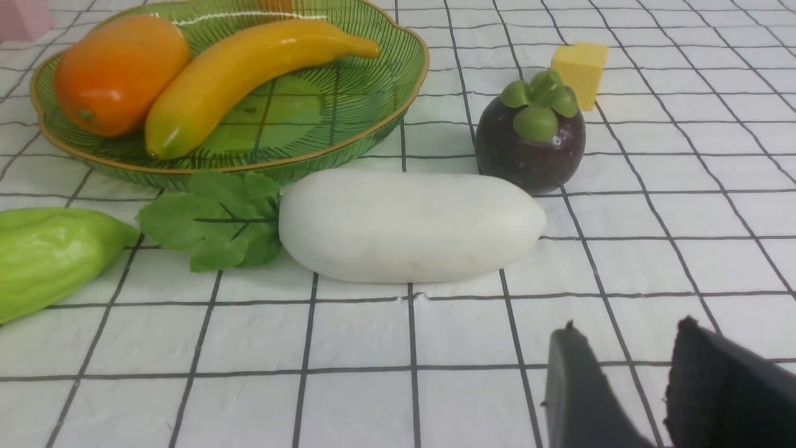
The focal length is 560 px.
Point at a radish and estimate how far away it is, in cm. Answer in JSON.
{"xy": [374, 226], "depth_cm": 25.9}
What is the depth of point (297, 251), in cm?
26.7
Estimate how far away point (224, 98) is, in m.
0.375
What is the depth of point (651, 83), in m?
0.444
